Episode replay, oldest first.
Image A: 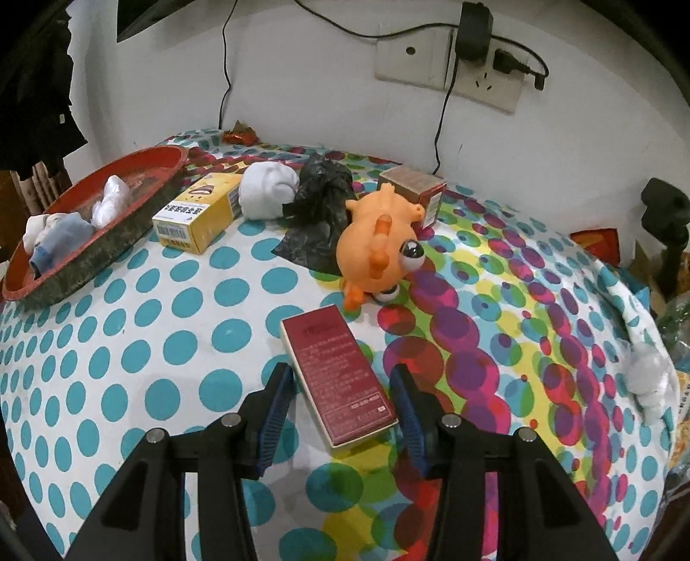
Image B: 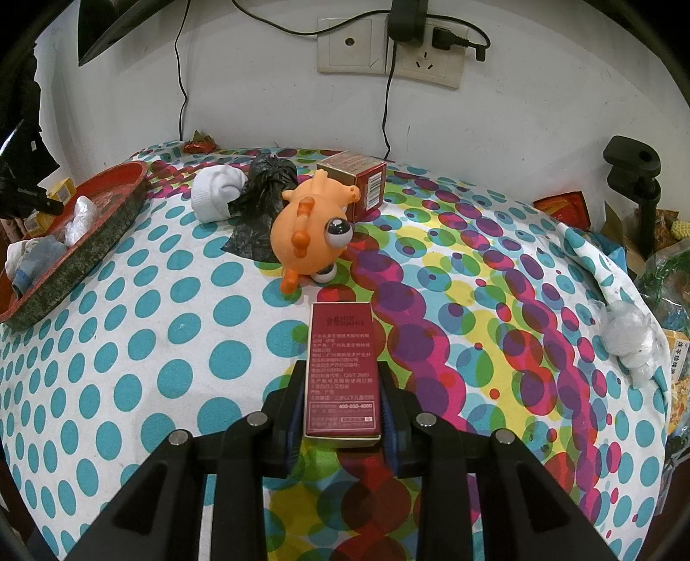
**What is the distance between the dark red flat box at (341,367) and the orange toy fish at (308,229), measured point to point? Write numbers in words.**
three inches

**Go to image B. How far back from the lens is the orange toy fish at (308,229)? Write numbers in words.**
five inches

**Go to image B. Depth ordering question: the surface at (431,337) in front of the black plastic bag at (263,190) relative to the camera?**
yes

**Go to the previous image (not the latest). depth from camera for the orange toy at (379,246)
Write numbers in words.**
five inches

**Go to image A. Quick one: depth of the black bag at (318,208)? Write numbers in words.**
seven inches

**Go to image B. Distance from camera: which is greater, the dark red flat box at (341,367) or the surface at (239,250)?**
the surface at (239,250)

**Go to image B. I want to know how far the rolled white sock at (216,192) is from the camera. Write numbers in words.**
seven inches

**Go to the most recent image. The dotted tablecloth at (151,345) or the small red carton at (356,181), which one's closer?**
the dotted tablecloth

